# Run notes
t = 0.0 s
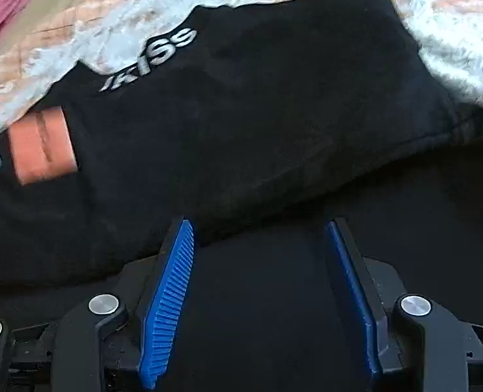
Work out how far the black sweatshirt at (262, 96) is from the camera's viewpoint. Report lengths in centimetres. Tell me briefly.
22 centimeters, roughly.
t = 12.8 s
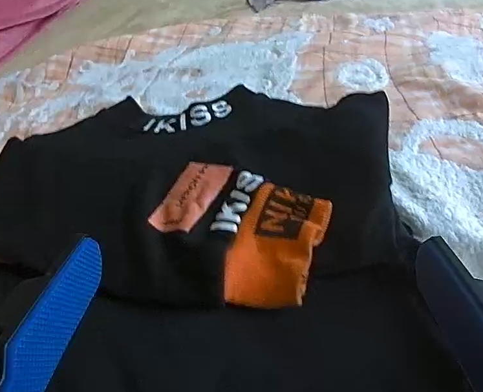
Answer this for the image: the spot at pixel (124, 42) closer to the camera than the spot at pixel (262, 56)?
no
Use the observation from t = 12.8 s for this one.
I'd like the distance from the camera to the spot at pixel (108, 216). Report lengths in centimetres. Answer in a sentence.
It's 30 centimeters away.
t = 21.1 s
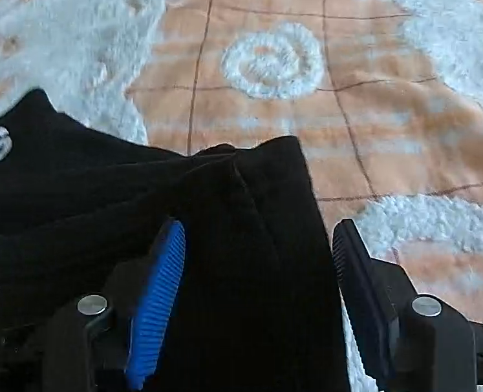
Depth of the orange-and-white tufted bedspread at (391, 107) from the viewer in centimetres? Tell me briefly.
Estimated at 20 centimeters.
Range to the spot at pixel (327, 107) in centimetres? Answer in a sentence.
I'd say 20 centimeters.
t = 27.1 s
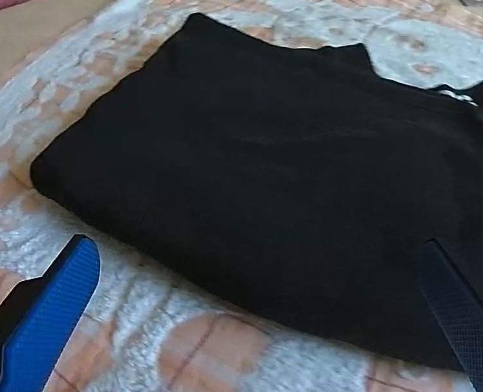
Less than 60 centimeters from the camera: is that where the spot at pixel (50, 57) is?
yes
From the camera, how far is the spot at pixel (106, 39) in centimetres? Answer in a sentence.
It's about 39 centimeters away.
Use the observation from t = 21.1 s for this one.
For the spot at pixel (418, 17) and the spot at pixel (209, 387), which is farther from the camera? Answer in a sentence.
The spot at pixel (418, 17), it's more distant.
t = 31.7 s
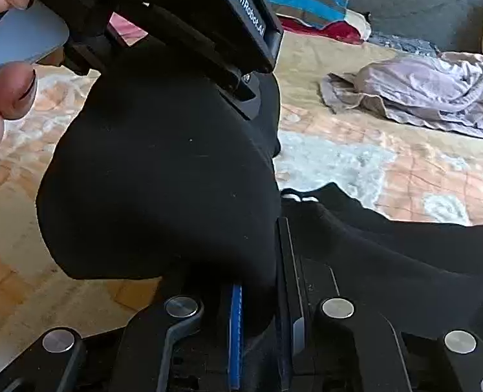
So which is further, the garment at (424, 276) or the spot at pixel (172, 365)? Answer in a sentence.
The garment at (424, 276) is more distant.
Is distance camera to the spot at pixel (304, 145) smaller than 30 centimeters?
no
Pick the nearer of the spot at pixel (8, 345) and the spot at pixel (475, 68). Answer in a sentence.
The spot at pixel (8, 345) is closer.
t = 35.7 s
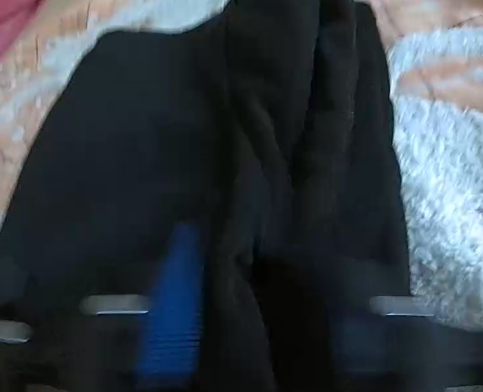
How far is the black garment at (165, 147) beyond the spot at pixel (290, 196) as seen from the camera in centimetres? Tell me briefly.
Approximately 4 centimeters.
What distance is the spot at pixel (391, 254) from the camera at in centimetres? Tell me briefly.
Roughly 13 centimeters.
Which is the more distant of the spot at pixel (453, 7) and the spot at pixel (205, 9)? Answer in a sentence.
My answer is the spot at pixel (205, 9).
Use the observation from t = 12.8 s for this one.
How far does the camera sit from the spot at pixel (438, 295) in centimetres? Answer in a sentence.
That's 10 centimeters.
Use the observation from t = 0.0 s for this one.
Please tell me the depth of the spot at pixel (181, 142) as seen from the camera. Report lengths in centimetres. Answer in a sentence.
It's roughly 23 centimeters from the lens.
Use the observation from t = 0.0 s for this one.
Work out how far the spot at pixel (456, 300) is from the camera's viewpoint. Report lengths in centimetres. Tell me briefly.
Estimated at 13 centimeters.
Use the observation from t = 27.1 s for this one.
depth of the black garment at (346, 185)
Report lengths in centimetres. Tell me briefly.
22 centimeters, roughly.
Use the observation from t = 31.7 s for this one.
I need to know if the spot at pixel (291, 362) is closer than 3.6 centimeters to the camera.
no
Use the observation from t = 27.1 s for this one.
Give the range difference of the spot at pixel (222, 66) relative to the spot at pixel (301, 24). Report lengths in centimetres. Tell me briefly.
Just about -12 centimeters.
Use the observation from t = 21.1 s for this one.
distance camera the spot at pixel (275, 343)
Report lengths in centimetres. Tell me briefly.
12 centimeters from the camera.
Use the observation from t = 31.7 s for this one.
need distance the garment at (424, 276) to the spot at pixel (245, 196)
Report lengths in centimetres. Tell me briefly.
approx 22 centimeters
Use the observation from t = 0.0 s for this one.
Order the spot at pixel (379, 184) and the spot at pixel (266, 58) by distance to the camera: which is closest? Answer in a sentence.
The spot at pixel (379, 184) is closer.
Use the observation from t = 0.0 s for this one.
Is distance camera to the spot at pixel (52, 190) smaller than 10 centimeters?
no
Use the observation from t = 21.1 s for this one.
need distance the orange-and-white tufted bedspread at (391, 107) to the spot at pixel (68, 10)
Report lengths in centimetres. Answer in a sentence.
My estimate is 26 centimeters.
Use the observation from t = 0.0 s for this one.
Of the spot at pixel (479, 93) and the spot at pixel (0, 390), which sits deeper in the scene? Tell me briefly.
The spot at pixel (479, 93), by depth.
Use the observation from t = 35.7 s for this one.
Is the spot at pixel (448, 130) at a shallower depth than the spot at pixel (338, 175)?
no
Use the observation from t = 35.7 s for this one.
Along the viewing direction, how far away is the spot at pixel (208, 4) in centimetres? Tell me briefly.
35 centimeters or so.
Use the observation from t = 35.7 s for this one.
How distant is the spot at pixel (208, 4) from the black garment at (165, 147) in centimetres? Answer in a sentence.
They're about 24 centimeters apart.
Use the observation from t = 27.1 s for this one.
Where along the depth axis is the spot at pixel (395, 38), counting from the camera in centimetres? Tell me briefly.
Approximately 39 centimeters.
